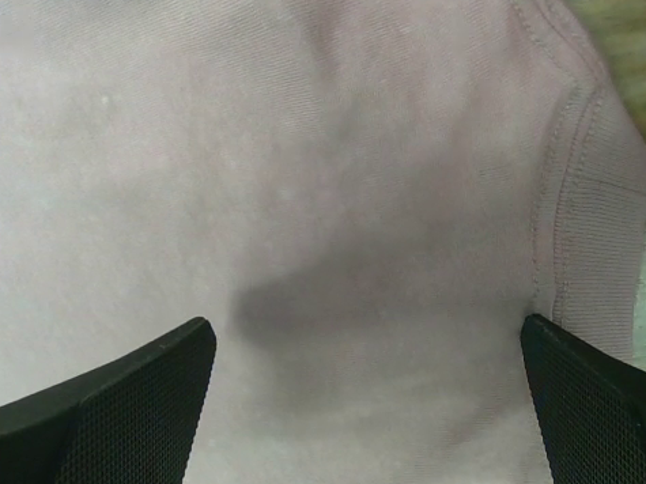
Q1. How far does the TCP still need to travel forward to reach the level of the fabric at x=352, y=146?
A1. The approach-axis offset between the TCP and the fabric at x=352, y=146 is 3.5 centimeters.

